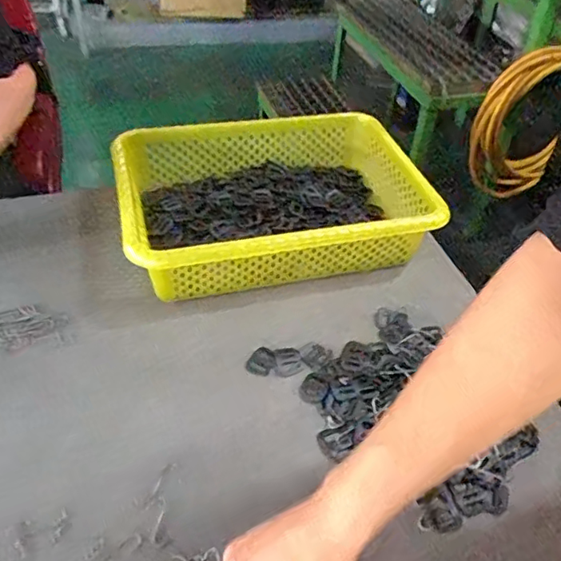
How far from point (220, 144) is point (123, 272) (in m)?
0.221

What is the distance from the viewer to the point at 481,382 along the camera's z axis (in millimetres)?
330

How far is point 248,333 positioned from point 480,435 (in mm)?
297

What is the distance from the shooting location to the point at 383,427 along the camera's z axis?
1.130ft

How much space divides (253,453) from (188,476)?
5.8 cm

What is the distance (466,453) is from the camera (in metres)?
0.332

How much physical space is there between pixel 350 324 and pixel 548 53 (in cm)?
100.0

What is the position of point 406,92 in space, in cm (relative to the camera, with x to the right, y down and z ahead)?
(47.9, -71.6, 209.1)

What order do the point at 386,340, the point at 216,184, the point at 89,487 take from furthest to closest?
the point at 216,184, the point at 386,340, the point at 89,487

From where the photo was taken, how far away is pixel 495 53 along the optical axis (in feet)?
6.693

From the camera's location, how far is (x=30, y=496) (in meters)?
0.451

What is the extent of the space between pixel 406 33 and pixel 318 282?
1.654 m

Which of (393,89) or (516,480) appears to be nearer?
(516,480)

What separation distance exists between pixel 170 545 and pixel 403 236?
0.373 metres

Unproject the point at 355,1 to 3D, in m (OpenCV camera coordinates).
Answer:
(0.303, -1.129, 2.222)

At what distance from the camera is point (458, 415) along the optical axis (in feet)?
1.082

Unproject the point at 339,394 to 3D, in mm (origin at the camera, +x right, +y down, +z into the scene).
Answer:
(55, 107, 528)

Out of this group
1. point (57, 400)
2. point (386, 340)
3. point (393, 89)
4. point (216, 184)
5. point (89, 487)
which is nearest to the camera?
point (89, 487)

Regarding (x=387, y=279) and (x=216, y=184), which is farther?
(x=216, y=184)

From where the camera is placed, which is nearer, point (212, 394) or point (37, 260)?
point (212, 394)

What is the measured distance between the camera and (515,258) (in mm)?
341

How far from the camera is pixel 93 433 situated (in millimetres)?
496

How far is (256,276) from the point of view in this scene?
0.613 metres
